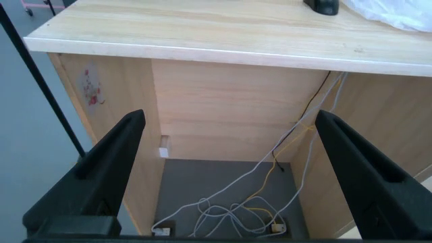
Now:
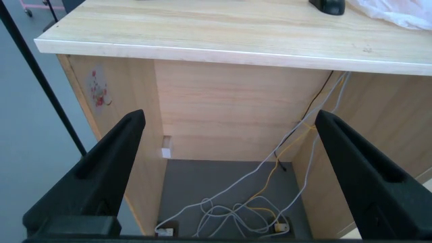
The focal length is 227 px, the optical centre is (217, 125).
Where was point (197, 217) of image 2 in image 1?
[194, 217]
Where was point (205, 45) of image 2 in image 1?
[195, 44]
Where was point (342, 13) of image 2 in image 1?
[335, 14]
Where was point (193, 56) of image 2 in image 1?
[183, 55]
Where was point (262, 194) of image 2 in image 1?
[259, 194]
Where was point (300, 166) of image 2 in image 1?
[297, 166]
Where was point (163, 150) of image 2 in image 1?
[160, 149]
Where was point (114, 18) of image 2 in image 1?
[105, 17]
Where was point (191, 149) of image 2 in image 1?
[189, 149]
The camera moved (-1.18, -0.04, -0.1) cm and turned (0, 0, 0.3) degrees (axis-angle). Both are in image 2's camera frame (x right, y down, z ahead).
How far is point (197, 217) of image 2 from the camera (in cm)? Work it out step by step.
Same point in image 1: (194, 217)
Lens distortion: small
With the camera's turn undone = (194, 217) rotated by (0, 0, -0.3) degrees = (194, 217)
Disparity in x = 194 − 197 = -3 px, too small to triangulate
Estimated depth ≈ 113.3 cm
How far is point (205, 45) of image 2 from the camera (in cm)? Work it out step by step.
Same point in image 1: (195, 44)
Lens distortion: small
With the camera's turn undone = (195, 44) rotated by (0, 0, -0.3) degrees = (195, 44)
Disparity in x = 195 − 205 = -10 px
Pixels from centre = 195 − 217 = -22 px
Depth = (focal length × move right − pixels from centre × move ahead) / disparity = (227 × (-1.18) − (-22) × (-0.1)) / (-10) = (-267.86 − 2.2) / (-10) = -270.06 / (-10) = 27.0 cm
